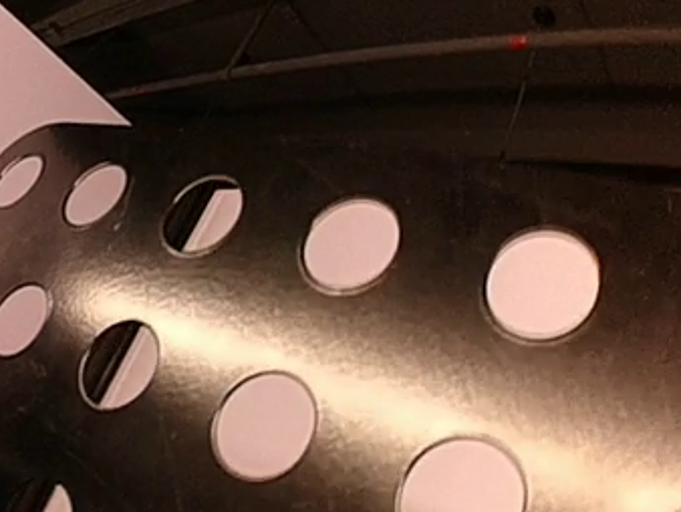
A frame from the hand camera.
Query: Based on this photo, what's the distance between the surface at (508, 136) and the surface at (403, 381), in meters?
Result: 2.918
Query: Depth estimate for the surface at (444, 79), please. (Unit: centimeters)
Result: 312.1
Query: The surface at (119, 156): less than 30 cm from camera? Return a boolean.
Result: true
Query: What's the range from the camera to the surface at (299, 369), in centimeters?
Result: 13.7
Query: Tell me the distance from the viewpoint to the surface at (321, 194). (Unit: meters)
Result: 0.160
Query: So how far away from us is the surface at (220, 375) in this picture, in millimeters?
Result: 143
